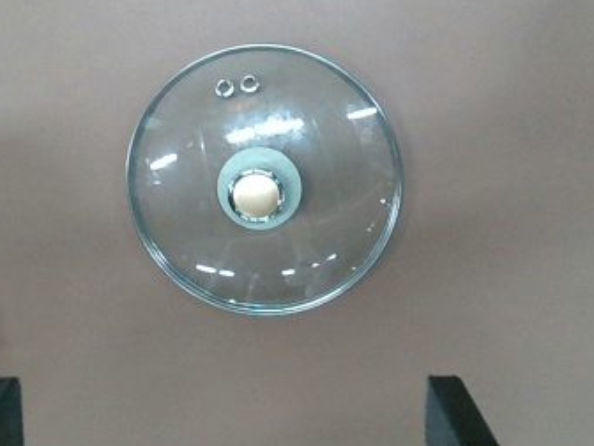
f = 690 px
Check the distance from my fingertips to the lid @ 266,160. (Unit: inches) 15.9 inches
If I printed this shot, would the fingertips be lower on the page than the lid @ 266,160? yes
